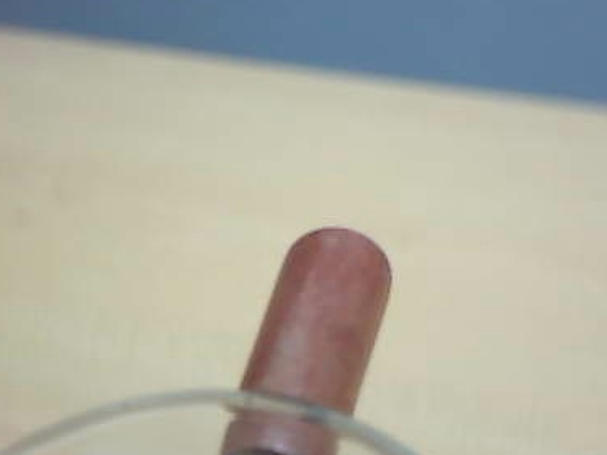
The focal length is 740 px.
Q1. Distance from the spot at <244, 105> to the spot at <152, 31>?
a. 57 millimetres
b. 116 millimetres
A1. b. 116 millimetres

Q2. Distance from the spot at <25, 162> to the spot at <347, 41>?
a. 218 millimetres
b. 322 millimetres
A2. a. 218 millimetres

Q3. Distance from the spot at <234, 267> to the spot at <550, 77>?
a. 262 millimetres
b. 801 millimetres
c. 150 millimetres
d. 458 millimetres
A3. a. 262 millimetres

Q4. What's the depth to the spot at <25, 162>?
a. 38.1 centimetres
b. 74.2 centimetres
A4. a. 38.1 centimetres

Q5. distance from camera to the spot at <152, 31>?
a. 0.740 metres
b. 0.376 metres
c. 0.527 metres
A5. c. 0.527 metres

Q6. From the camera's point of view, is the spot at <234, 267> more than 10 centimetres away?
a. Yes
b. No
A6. a. Yes

